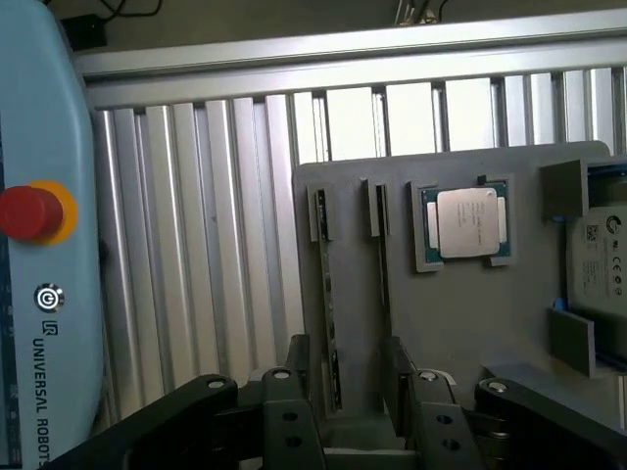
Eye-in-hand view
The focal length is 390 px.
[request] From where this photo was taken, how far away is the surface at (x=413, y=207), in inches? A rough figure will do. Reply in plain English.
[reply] Seen from the camera, the surface at (x=413, y=207) lies at a depth of 9 inches.
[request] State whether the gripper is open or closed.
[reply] It is open.
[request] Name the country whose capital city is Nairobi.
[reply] Nairobi is the capital of Kenya.
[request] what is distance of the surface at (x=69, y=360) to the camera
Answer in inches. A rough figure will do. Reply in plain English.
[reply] The depth of the surface at (x=69, y=360) is 9 inches.
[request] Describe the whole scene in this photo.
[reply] A black robot gripper reaches in from the bottom over a grey fixture that holds computer parts, including a square processor and thin upright boards. The fixture sits on a ridged metal surface. A light blue Universal Robots control pendant lies along the left side.
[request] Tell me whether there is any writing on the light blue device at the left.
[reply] Yes, there is.
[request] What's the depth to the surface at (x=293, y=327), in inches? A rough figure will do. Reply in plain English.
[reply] Measured from the camera, the surface at (x=293, y=327) is 10 inches away.
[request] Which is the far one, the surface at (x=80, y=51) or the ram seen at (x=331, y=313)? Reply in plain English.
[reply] Checking the surface at (x=80, y=51) against the ram seen at (x=331, y=313), the farther from the camera turns out to be the surface at (x=80, y=51).
